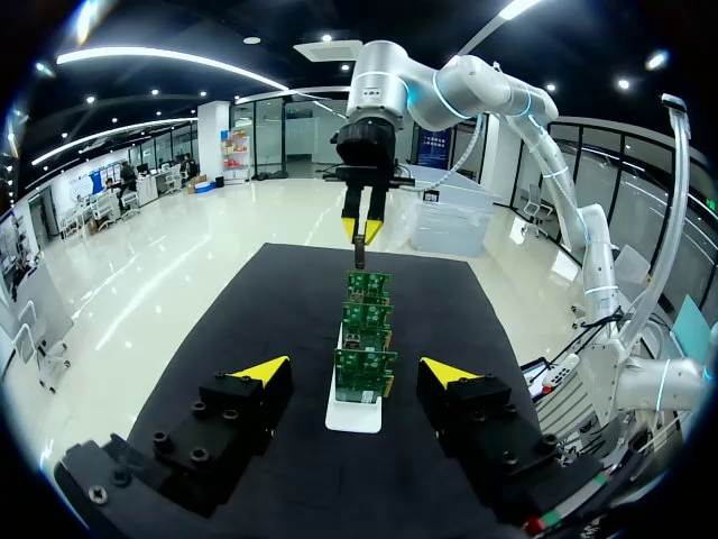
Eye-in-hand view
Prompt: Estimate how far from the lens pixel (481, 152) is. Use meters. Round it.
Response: about 4.6 meters

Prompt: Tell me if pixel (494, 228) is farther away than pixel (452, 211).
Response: yes

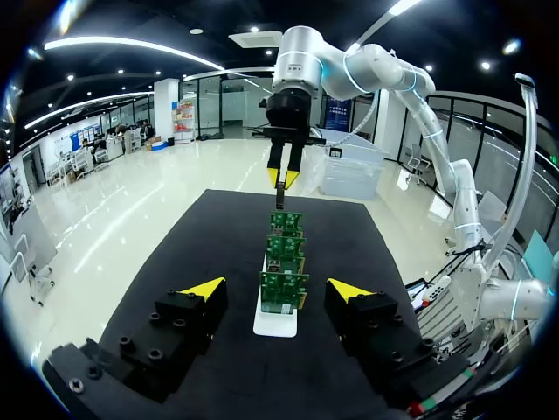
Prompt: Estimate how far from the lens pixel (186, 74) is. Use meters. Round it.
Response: about 4.1 meters

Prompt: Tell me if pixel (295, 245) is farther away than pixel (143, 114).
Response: no

